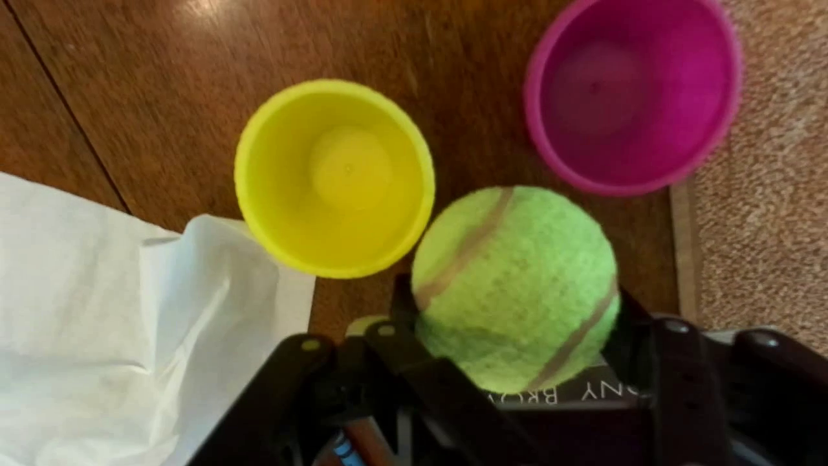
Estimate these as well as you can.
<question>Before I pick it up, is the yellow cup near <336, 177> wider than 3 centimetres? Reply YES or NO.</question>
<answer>YES</answer>
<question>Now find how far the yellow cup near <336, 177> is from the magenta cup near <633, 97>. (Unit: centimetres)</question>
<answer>10.6</answer>
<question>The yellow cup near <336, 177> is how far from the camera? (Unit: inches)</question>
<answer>6.7</answer>
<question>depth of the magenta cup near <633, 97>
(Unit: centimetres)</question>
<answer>16.2</answer>
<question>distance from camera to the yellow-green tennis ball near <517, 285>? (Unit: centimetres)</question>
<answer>12.2</answer>
